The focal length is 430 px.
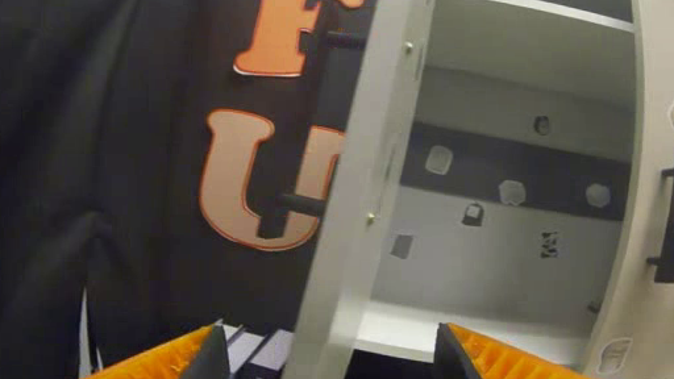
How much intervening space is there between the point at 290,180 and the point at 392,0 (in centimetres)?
68.0

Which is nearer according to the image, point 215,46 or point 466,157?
point 466,157

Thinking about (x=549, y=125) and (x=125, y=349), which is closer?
(x=549, y=125)

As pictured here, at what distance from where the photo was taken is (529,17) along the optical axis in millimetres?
431

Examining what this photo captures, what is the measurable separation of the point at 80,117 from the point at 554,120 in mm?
871

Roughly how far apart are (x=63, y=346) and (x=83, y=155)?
45.9cm

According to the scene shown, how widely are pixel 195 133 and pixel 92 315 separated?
524 mm

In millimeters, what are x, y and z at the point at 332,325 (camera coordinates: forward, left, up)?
(156, 2, -60)

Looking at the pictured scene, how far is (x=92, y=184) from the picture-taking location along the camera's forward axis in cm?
76.4

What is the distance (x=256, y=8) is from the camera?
0.862 meters

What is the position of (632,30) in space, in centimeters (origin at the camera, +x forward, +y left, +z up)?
(38.5, -36.4, 20.2)

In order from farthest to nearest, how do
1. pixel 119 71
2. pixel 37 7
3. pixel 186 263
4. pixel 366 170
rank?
pixel 186 263 > pixel 119 71 > pixel 37 7 > pixel 366 170

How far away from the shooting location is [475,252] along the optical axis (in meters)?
0.655

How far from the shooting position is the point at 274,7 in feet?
2.818

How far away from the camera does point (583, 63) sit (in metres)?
0.502

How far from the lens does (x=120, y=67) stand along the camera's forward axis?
2.540ft

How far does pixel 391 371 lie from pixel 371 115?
620 mm

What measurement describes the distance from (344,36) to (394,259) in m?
0.527

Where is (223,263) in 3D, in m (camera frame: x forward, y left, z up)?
(0.859, 0.238, -0.184)

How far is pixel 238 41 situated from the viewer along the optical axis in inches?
33.72

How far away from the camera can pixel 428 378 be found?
63.7 cm

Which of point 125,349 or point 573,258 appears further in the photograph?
point 125,349

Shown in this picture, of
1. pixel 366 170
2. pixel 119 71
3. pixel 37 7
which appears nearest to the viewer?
pixel 366 170
